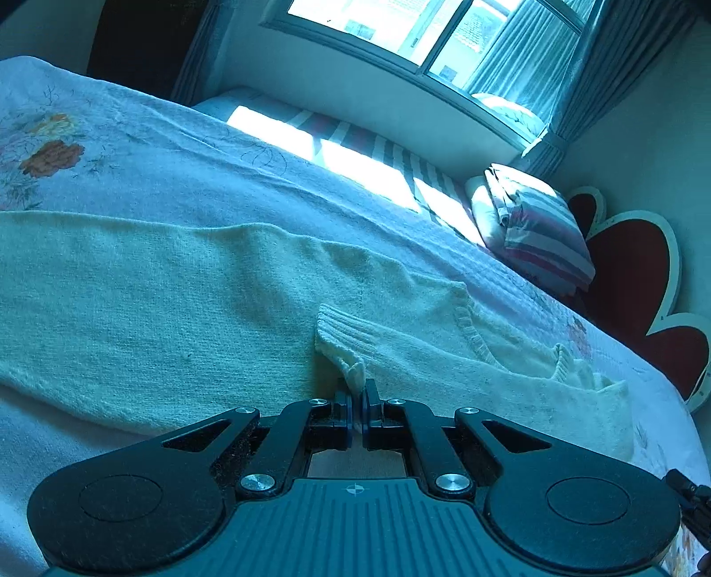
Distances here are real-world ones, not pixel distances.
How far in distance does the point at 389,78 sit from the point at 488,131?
577 millimetres

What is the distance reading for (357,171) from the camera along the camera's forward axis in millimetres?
1079

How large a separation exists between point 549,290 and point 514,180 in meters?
0.494

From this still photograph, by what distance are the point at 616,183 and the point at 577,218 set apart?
325 millimetres

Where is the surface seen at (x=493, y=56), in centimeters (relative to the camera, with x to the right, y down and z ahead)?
(88.3, -161.6, 154.0)

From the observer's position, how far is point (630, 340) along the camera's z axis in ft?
3.193

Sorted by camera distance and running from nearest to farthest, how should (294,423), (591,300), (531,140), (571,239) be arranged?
(294,423)
(571,239)
(591,300)
(531,140)

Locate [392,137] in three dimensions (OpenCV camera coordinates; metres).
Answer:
(0.188, -0.877, 1.550)

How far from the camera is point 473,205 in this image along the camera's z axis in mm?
1364

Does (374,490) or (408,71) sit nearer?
(374,490)

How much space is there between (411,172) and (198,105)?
0.926 metres

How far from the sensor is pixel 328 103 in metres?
1.439

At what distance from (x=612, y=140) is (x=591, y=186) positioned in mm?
334

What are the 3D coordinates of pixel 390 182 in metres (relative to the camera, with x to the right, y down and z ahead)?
(0.126, -0.454, 1.138)

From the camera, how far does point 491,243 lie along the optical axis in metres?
1.159

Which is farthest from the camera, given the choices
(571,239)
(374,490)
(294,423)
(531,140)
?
(531,140)

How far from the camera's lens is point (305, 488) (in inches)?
2.39

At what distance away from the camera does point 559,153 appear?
1393mm

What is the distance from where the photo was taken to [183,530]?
4.3 centimetres

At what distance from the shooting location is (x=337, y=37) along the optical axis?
48.43 inches

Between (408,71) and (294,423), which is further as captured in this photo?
(408,71)

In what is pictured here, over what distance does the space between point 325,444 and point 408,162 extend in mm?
1569

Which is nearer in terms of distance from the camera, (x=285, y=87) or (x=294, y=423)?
(x=294, y=423)
